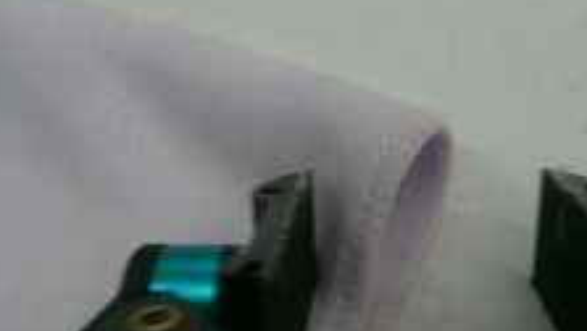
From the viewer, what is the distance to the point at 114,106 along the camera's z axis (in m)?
0.131

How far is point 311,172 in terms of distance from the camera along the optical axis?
0.098m

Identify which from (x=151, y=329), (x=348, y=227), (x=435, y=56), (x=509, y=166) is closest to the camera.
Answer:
(x=151, y=329)

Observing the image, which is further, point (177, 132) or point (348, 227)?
point (177, 132)

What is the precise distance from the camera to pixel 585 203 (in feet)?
0.250

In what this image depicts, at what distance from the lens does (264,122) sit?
0.107 metres

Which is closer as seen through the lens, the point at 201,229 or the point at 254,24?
the point at 201,229

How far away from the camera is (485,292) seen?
0.103 meters

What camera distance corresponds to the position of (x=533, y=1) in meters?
0.139

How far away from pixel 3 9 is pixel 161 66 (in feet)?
0.177

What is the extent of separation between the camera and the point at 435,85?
0.132 meters

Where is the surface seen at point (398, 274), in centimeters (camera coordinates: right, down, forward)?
(2.1, 2.1, 10.9)

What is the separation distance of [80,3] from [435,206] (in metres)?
0.099

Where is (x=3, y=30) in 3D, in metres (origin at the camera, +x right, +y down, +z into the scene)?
(-0.069, -0.033, 0.150)

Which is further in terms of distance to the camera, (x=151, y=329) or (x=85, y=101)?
(x=85, y=101)

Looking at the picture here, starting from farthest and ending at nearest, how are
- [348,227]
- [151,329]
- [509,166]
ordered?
[509,166] → [348,227] → [151,329]

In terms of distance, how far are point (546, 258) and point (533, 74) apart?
0.177 feet

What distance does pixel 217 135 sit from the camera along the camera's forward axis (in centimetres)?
11.7

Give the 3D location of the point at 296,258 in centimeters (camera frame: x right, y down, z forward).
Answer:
(0.1, 1.3, 8.1)

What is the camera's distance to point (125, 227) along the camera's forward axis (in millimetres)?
115

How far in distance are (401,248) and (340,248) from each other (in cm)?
2.7

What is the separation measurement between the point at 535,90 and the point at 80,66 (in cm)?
10.3
